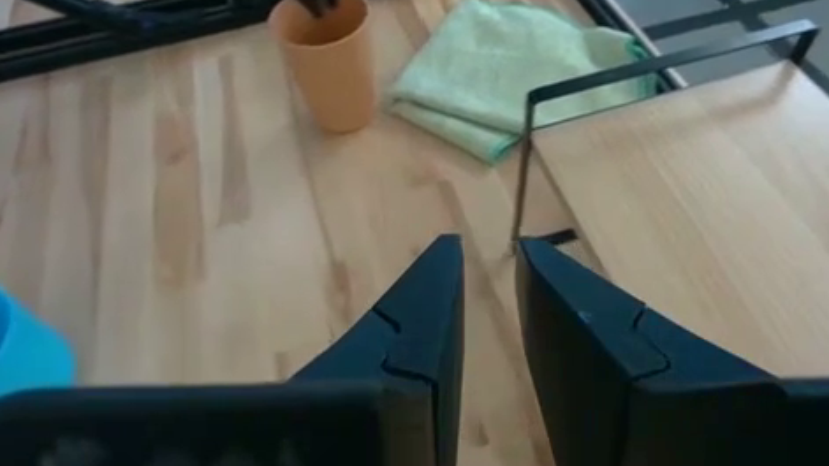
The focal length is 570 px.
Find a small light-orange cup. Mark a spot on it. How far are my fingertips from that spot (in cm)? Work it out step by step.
Where the fingertips would meet: pixel (502, 261), depth ≈ 10.9 cm
Small light-orange cup: pixel (328, 57), depth ≈ 48.0 cm
Ahead = object depth − fingertip depth = 48.0 − 10.9 = 37.1 cm
Right of the fingertips ≈ -11.0 cm
Down from the fingertips ≈ -10.8 cm
Total distance = √(ahead² + right² + down²) = √(37.1² + (-11.0)² + (-10.8)²) = 40.2 cm
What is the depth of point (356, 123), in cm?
55.9
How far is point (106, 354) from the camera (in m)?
0.435
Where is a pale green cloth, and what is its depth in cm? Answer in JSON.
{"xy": [523, 69], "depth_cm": 59.2}
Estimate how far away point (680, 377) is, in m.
0.059
